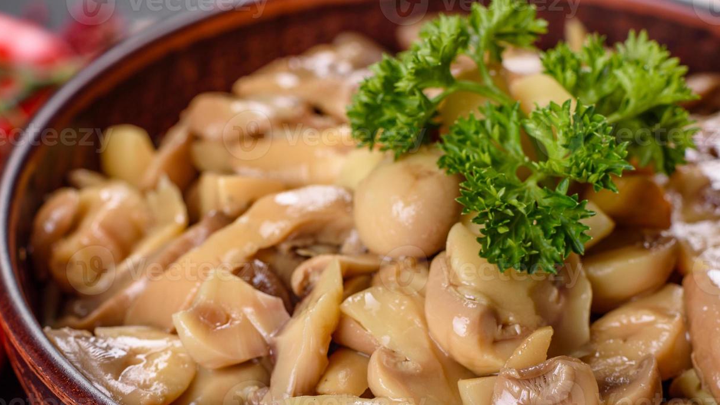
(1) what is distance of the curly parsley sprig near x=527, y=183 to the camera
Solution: Around 21.0 centimetres.
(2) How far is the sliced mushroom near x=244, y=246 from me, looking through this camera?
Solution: Roughly 22.9 centimetres from the viewpoint.
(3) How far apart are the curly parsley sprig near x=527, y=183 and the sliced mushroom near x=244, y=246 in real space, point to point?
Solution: About 4.7 centimetres apart.
